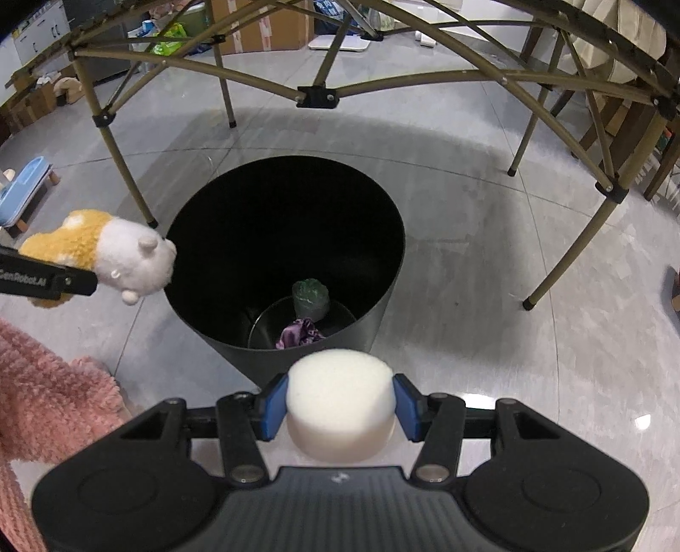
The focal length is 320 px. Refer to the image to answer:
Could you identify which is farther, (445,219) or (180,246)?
(445,219)

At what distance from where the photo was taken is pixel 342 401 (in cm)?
12.5

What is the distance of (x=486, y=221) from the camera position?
653 mm

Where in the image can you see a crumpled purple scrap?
(300, 333)

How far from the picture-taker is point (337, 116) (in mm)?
849

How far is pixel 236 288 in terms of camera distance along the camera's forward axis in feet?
1.42

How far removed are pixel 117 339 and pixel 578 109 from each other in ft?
7.24

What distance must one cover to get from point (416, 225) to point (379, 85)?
14.66 inches

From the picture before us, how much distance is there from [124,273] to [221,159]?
696mm

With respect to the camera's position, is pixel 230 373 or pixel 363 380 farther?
pixel 230 373

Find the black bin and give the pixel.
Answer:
(385,272)

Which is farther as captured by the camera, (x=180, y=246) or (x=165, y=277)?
(x=180, y=246)

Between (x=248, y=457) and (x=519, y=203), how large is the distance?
2.768 feet

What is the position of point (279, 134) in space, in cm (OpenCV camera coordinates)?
(-17.7, -49.1, 79.6)

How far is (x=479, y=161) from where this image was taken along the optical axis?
76.2cm

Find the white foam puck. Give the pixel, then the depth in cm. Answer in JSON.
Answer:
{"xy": [338, 399], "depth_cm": 12.5}

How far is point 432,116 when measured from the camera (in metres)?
0.87

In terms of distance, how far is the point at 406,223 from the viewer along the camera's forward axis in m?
0.64

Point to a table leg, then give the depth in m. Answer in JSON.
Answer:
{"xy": [123, 170], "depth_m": 0.474}

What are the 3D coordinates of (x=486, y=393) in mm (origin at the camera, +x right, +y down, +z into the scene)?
(242, 146, 478)

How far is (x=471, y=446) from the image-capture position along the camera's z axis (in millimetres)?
439
